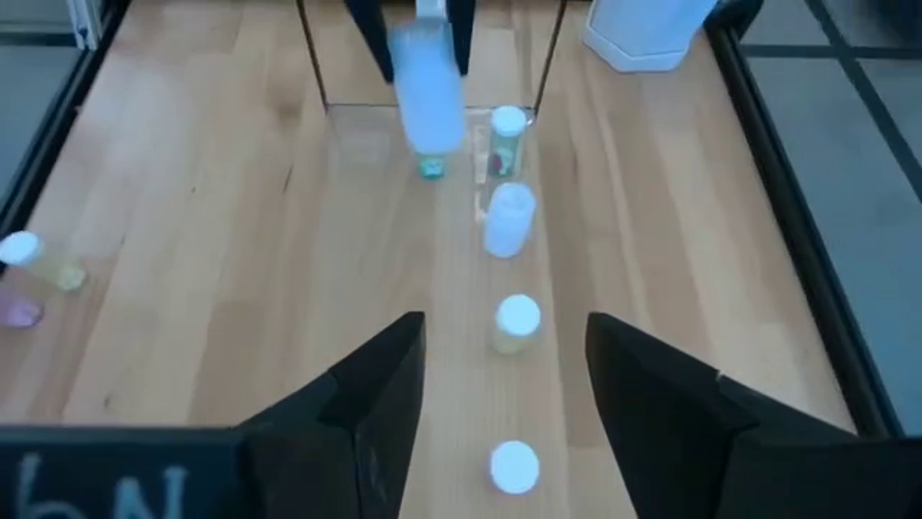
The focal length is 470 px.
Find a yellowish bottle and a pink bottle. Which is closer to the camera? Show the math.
Yellowish bottle: pixel (516, 312), depth: about 29.2 cm
Pink bottle: pixel (20, 310), depth: about 37.1 cm
Depths: 29.2 < 37.1
Closer: yellowish bottle
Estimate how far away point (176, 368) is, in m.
0.372
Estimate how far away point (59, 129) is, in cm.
47.8
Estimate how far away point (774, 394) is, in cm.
38.0
